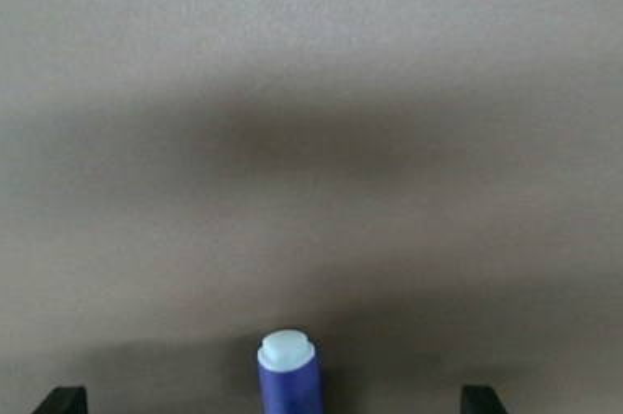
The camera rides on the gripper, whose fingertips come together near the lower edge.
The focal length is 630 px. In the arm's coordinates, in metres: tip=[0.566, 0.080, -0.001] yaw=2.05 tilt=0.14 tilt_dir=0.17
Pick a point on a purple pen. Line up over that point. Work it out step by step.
Purple pen: at (289, 374)
Spot straight below the gripper: (275, 400)
Error right in the picture ≈ 0.004 m
Error up in the picture ≈ 0.008 m
Picture right, in the arm's axes = (cos(yaw), sin(yaw)) = (cos(2.05), sin(2.05)) = (-0.461, 0.887)
Picture up, in the arm's axes = (-sin(yaw), cos(yaw)) = (-0.887, -0.461)
Move = error right × picture right + error up × picture up = 0.004 × (-0.461, 0.887) + 0.008 × (-0.887, -0.461) = (-0.009, 0.000) m
Target = tip + move = (0.566, 0.080) + (-0.009, 0.000) = (0.557, 0.080) m
Distance to move = √((-0.009)² + 0.000²) = 0.009 m
Already lined up (within 0.02 m)? 0.009 < 0.02, so yes
